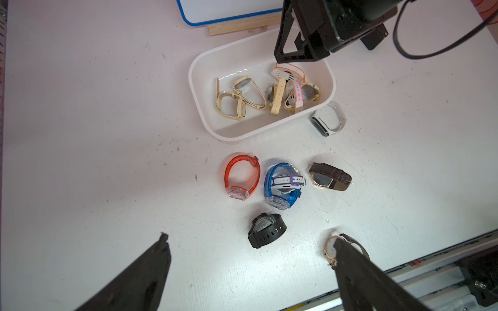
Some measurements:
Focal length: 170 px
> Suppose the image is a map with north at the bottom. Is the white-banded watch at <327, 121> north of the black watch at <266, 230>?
no
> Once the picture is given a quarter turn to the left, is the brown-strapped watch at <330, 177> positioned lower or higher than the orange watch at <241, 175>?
higher
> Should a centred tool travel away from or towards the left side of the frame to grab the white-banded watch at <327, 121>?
away from
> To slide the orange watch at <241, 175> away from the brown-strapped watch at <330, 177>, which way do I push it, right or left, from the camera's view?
left
